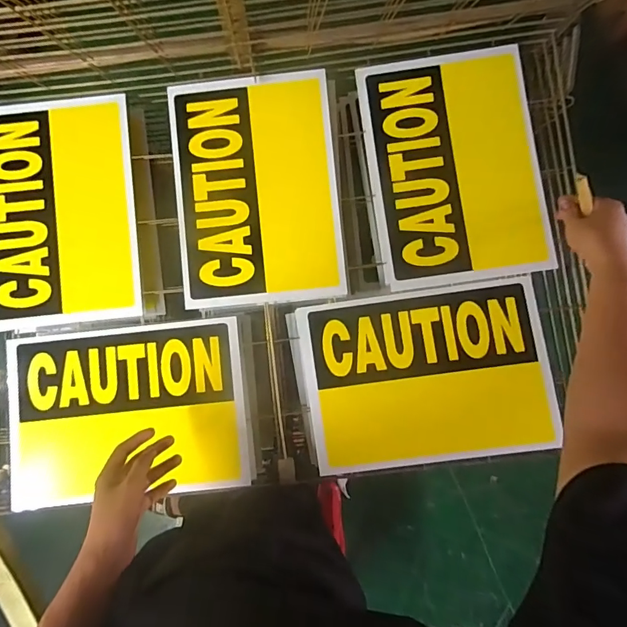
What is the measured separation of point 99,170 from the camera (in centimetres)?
63.2

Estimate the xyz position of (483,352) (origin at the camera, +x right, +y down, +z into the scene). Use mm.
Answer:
(248, 54, 651)

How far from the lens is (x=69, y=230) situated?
0.638m

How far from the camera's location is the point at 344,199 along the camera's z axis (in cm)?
74.8

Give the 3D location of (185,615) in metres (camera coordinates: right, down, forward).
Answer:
(-0.125, 0.289, 0.421)

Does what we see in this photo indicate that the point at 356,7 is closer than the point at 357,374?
Yes

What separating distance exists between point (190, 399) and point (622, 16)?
1686 mm

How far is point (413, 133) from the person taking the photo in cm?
65.4

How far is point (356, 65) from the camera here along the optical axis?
26.06 inches

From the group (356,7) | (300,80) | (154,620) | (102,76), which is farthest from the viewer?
(300,80)

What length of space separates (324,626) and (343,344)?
0.338m

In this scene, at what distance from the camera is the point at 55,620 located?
1.269 feet

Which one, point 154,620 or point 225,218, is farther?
point 225,218

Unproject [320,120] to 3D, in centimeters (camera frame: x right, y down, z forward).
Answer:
(1.0, -29.9, 64.3)

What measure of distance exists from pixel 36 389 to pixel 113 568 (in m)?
0.323

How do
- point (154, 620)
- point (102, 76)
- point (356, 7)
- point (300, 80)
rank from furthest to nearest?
point (300, 80) > point (102, 76) > point (356, 7) > point (154, 620)

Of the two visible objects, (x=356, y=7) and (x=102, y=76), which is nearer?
(x=356, y=7)

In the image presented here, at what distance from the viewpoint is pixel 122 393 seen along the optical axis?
2.085ft

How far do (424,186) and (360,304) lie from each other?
206 mm

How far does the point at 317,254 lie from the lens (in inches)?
25.52

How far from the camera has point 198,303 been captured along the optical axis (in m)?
0.652

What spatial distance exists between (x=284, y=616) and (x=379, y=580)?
3.688ft

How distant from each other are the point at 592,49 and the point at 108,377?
145.9 centimetres
